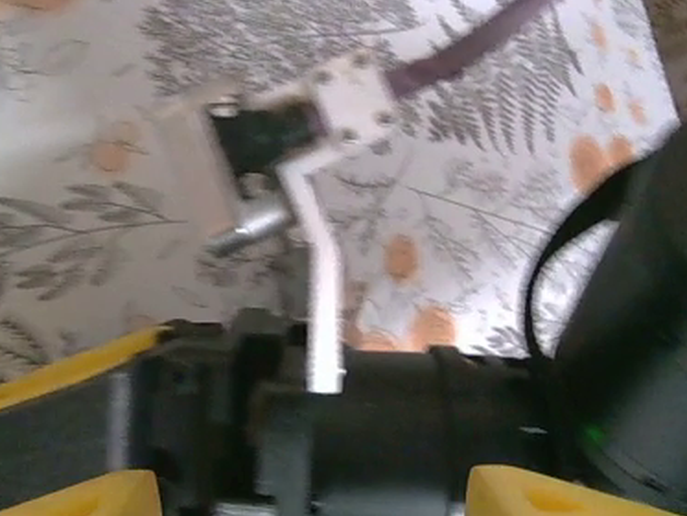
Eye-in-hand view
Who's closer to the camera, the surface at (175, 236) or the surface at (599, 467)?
surface at (599, 467)
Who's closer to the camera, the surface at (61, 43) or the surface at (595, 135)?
surface at (61, 43)
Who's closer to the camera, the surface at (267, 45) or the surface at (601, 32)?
surface at (267, 45)
